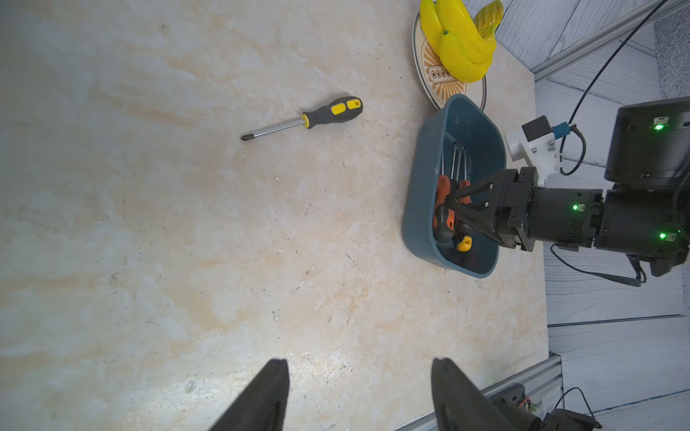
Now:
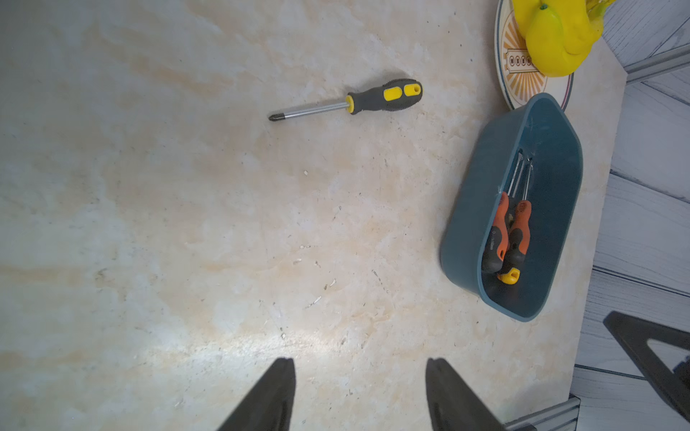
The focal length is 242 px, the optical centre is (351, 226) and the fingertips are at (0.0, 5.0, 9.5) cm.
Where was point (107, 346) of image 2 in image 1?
[123, 340]
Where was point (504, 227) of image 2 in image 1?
[450, 204]
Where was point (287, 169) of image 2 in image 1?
[261, 177]
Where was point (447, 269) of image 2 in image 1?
[411, 247]
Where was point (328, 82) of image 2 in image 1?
[286, 106]
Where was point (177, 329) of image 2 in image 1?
[182, 319]
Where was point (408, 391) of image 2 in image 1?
[397, 360]
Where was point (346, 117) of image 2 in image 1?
[304, 131]
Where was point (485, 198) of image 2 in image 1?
[427, 180]
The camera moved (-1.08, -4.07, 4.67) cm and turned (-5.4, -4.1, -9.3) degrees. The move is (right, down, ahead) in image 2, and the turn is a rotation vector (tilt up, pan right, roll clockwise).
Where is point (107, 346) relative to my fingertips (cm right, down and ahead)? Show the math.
Match in image 1: (123, 340)
Lens distortion: small
Without the rotation = (123, 340) rotated by (5.4, 4.1, 9.3) degrees = (148, 274)
Parallax in y = 274 - 346 = -72 px
Pixels from centre = 274 - 226 = 48 px
Depth = (focal length * move down - pixels from centre * move ahead) / parallax = (242 * (-4.07) - 48 * 4.67) / (-72) = (-984.94 - 224.16) / (-72) = -1209.1 / (-72) = 16.8 cm
Right of the camera ≈ -17.1 cm
Down from the camera ≈ 7.8 cm
From the fingertips = (right, down, depth) - fingertips = (-17.1, 7.8, 16.8) - (0.0, 5.0, 9.5) = (-17.1, 2.8, 7.3) cm
Would closing now pinch that exact spot? no
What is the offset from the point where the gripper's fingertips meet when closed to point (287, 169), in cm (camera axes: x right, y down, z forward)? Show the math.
Match in image 1: (261, 177)
Lens distortion: small
Without the rotation = (261, 177) rotated by (5.4, 4.1, 9.3) degrees = (289, 141)
Parallax in y = 141 - 169 = -28 px
Pixels from centre = 141 - 226 = -85 px
Depth = (focal length * move down - pixels from centre * move ahead) / parallax = (242 * (-4.07) - (-85) * 4.67) / (-28) = (-984.94 - (-396.95)) / (-28) = -587.99 / (-28) = 21.0 cm
Right of the camera ≈ -5.6 cm
Down from the camera ≈ -4.6 cm
From the fingertips = (right, down, depth) - fingertips = (-5.6, -4.6, 21.0) - (0.0, 5.0, 9.5) = (-5.6, -9.6, 11.5) cm
Would closing now pinch that exact spot? no
